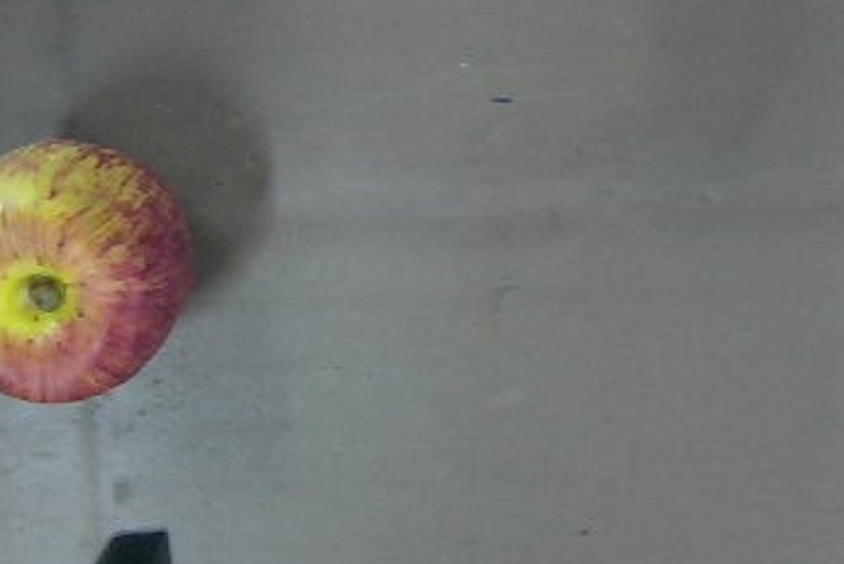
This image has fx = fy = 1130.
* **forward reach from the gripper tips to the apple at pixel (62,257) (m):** 0.136
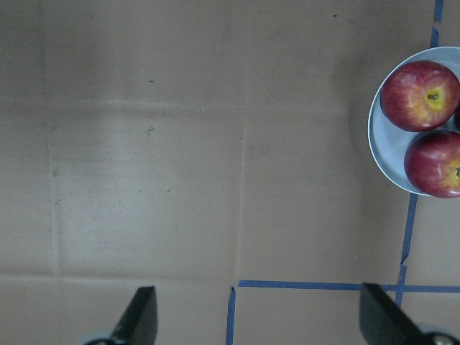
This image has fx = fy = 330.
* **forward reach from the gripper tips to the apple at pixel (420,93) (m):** 0.212
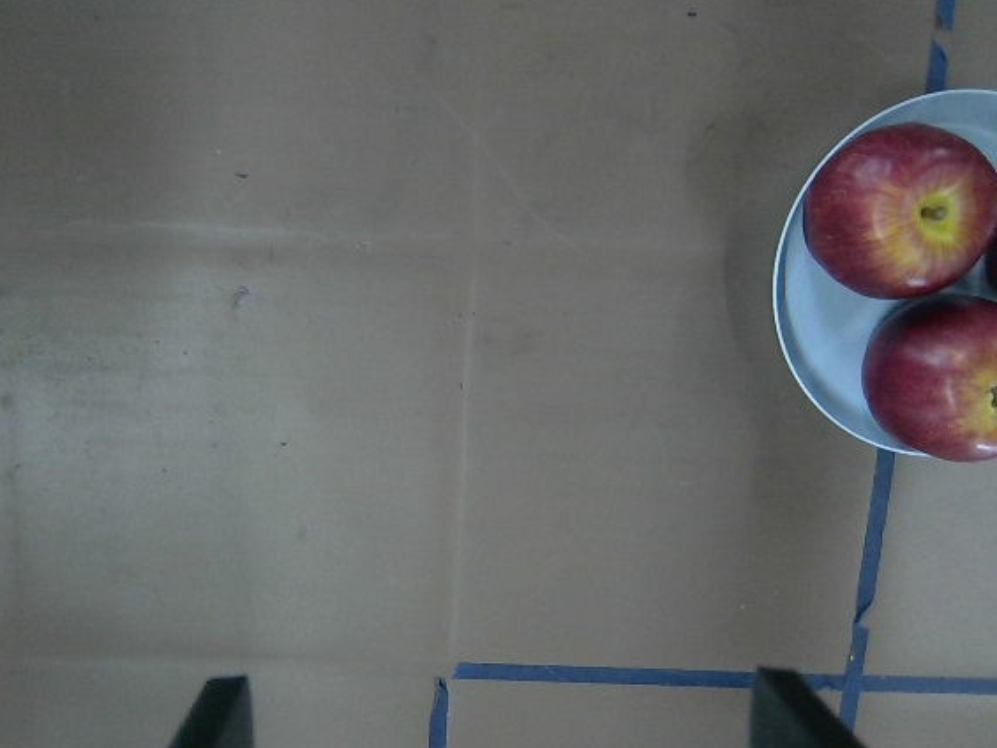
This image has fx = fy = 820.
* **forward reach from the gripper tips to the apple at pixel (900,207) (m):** 0.211
